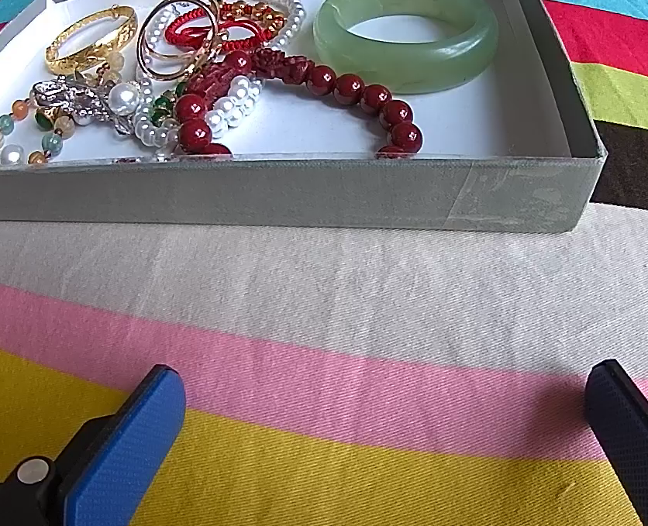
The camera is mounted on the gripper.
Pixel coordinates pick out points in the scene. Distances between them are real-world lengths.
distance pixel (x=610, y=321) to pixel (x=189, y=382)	11.7 centimeters
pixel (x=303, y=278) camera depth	13.7 centimeters
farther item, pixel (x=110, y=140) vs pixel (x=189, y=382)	Pixel (x=110, y=140)
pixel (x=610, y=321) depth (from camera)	11.6 centimeters
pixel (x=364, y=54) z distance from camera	16.4 centimeters
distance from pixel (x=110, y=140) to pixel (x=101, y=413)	11.3 centimeters
